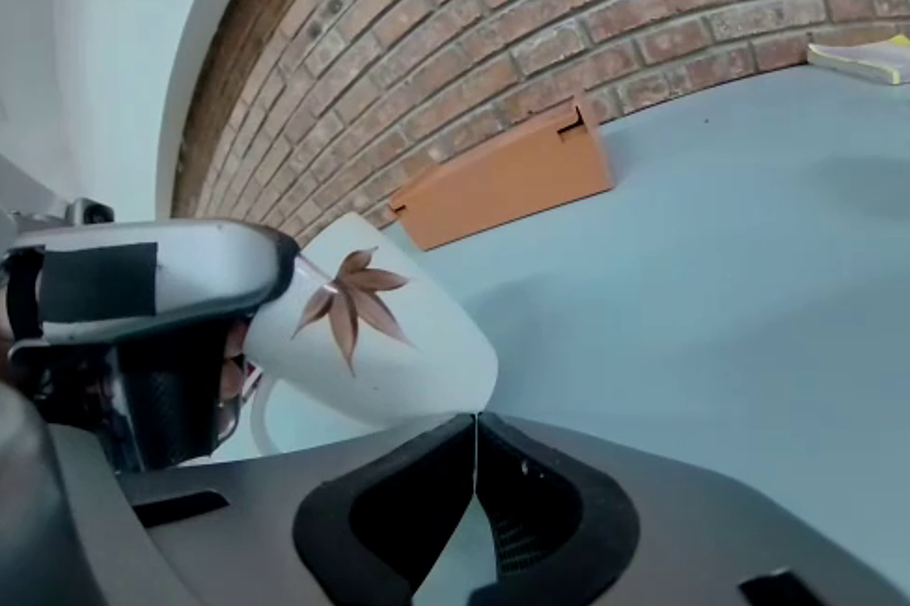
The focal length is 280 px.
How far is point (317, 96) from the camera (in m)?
0.50
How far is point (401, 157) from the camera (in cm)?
54.7
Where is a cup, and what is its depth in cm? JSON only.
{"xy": [364, 332], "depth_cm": 10.5}
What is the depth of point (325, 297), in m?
0.09
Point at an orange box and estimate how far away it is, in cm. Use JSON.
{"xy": [551, 161], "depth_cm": 23.0}
